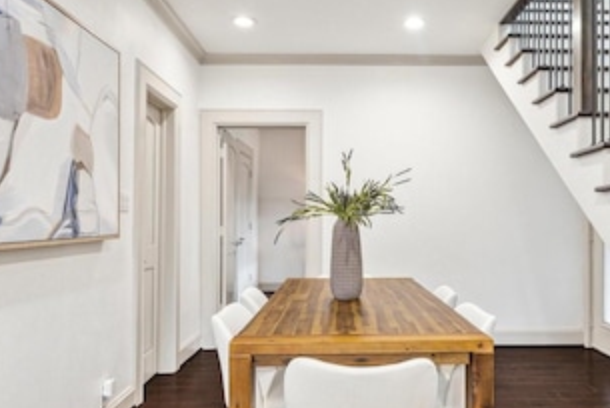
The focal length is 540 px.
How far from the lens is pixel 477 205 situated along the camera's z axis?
4.66 meters

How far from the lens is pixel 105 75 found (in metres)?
2.89

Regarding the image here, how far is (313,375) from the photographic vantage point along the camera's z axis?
1.51 m

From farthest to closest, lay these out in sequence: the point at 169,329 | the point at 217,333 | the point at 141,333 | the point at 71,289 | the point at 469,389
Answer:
the point at 169,329, the point at 141,333, the point at 71,289, the point at 217,333, the point at 469,389

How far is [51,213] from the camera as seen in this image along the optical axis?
2331 millimetres

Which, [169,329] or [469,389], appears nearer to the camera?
[469,389]

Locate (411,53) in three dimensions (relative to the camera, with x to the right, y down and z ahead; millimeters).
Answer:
(938, -1299, 4693)

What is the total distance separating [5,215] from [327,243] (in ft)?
9.92

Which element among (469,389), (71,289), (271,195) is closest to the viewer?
(469,389)

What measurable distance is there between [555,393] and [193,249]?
9.66 feet

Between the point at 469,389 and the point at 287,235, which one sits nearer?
the point at 469,389

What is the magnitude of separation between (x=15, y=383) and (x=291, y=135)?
7.01 meters

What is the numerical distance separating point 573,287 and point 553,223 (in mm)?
588

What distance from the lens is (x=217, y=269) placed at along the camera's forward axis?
4932mm

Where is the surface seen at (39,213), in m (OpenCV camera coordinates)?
(-1.03, 0.04, 2.24)

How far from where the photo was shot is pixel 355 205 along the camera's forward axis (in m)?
2.39

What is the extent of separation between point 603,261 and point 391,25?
8.62 ft

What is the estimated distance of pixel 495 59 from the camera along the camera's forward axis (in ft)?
13.2

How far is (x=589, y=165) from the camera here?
2441mm

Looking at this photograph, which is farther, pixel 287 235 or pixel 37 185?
pixel 287 235

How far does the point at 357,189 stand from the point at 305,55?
1.25m

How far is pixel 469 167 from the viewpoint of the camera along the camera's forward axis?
4678 millimetres

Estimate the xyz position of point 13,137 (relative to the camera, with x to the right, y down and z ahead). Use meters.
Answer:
(-1.04, -0.23, 2.07)
